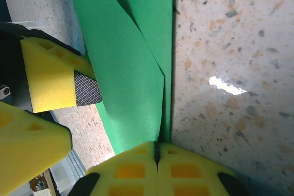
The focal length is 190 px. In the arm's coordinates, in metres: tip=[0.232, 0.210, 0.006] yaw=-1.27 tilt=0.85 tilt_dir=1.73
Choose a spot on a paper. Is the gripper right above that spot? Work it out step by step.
Paper: pixel (131, 61)
Spot straight below the gripper: (162, 149)
Offset right in the picture ≈ -0.017 m
Offset up in the picture ≈ 0.043 m
Picture right, in the arm's axes = (cos(yaw), sin(yaw)) = (cos(-1.27), sin(-1.27)) = (0.296, -0.955)
Picture up, in the arm's axes = (-sin(yaw), cos(yaw)) = (0.955, 0.296)
Move = offset right · picture right + offset up · picture up = -0.017 · (0.296, -0.955) + 0.043 · (0.955, 0.296) = (0.036, 0.029) m
New position = tip + move = (0.232, 0.210) + (0.036, 0.029) = (0.268, 0.239) m
Length of the move = √(0.036² + 0.029²) = 0.046 m
Lined up (within 0.02 m)? 0.046 ≥ 0.02, so no
